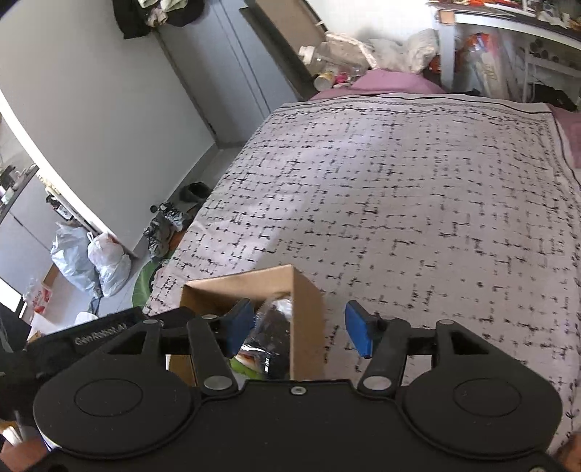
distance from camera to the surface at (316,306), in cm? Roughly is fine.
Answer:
It's 29 centimetres away.
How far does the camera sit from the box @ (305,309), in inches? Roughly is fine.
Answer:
The depth is 10 inches.
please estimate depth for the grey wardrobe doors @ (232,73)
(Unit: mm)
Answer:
Looks like 1190 millimetres.
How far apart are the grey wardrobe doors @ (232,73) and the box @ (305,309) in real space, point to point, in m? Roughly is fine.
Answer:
Best guess: 1.36 metres.
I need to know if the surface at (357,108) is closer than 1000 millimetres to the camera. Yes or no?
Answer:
Yes.
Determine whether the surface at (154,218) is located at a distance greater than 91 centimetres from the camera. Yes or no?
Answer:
Yes.
